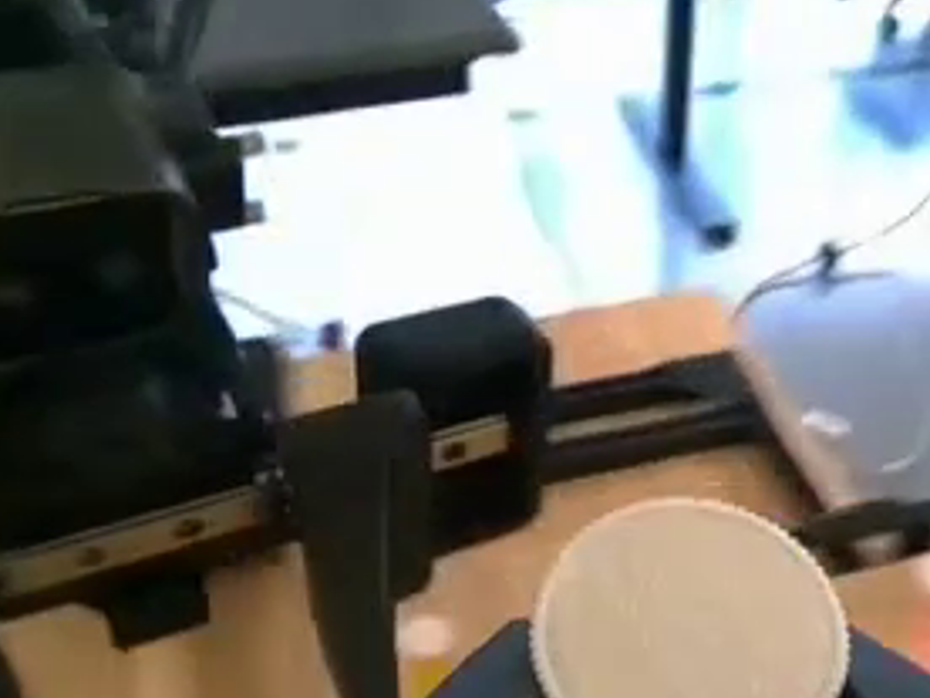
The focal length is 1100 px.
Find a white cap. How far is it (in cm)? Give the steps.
Pixel: (689, 642)
Opposite edges: (534, 657), (847, 657)
Apparent size = 847 - 534 = 313 px
Real size ≈ 2.5 cm
Depth = focal length × real size / apparent size = 1100 × 2.5 / 313 = 8.8 cm
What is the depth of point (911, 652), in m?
0.438
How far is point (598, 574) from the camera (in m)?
0.092
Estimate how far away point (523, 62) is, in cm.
326.8
